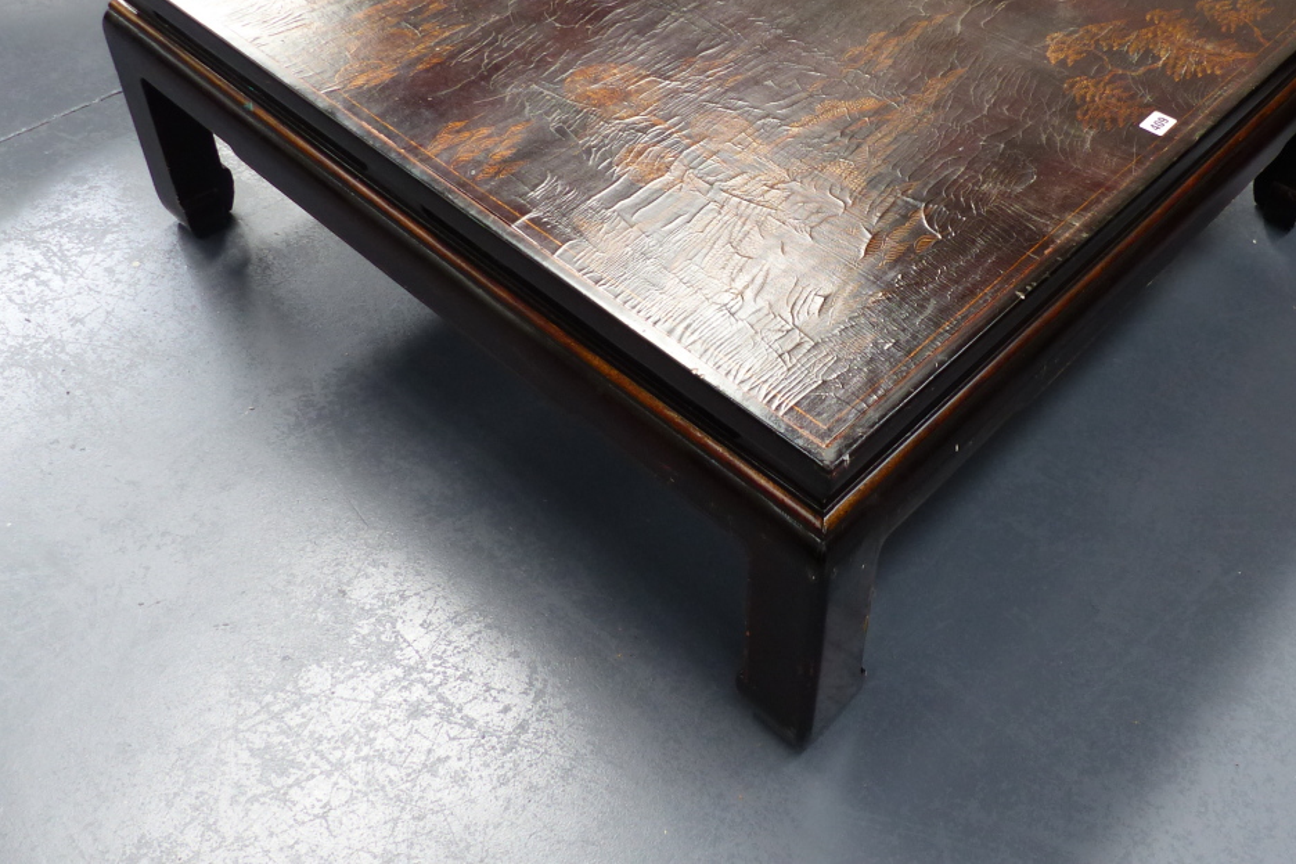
| nearest pick (the ebonised table leg located at <805, 632>, the dark wooden table leg located at <175, 150>) | the ebonised table leg |
| true distance the low table located at <755, 108> to the ebonised table leg located at <805, 632> | 0.54 m |
| true width of the dark wooden table leg located at <175, 150> | 0.09 m |
